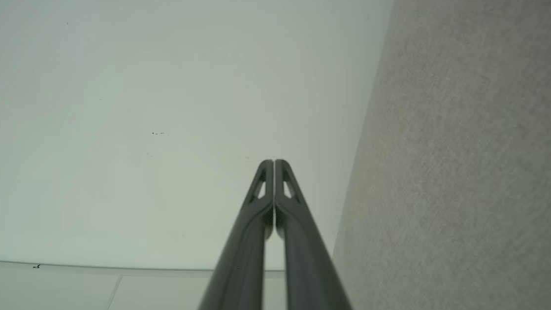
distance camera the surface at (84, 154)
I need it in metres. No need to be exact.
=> Around 0.64 m.
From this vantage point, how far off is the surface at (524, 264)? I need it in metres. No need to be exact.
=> It's about 0.13 m away.
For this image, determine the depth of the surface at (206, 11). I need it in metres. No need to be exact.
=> 0.50 m, roughly.
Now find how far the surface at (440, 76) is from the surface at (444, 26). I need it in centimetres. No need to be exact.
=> They're about 4 cm apart.
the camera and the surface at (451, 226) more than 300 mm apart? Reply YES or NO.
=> NO
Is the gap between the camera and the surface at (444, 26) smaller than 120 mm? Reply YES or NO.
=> NO
